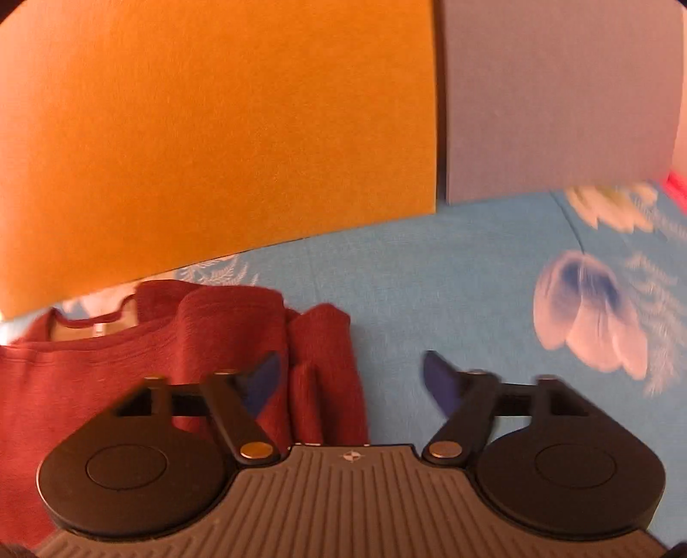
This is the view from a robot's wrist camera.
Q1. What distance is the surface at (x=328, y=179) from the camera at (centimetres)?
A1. I'd estimate 30.1 cm.

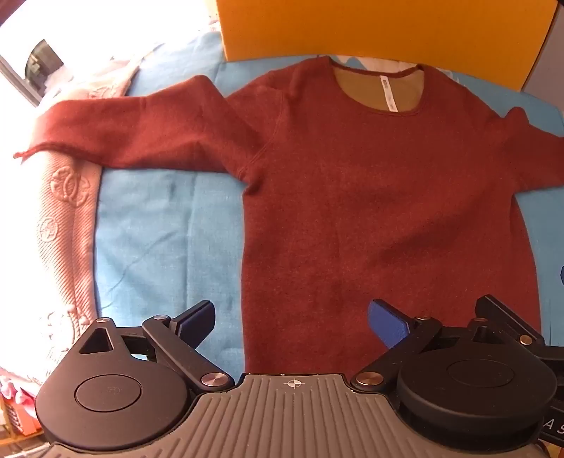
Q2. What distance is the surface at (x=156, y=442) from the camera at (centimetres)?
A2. I'd estimate 3.8 cm.

